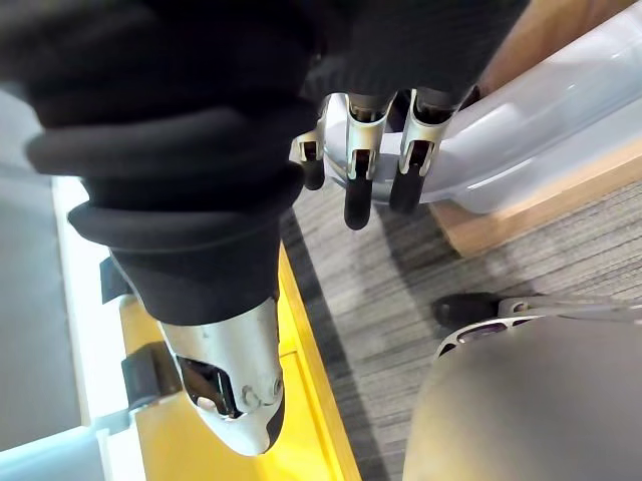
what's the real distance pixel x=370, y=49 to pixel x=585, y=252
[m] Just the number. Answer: 0.602
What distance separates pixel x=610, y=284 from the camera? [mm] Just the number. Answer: 470
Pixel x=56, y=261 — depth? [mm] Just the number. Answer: 1039
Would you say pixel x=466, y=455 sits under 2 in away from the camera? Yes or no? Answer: No
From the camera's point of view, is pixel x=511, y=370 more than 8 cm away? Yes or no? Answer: Yes
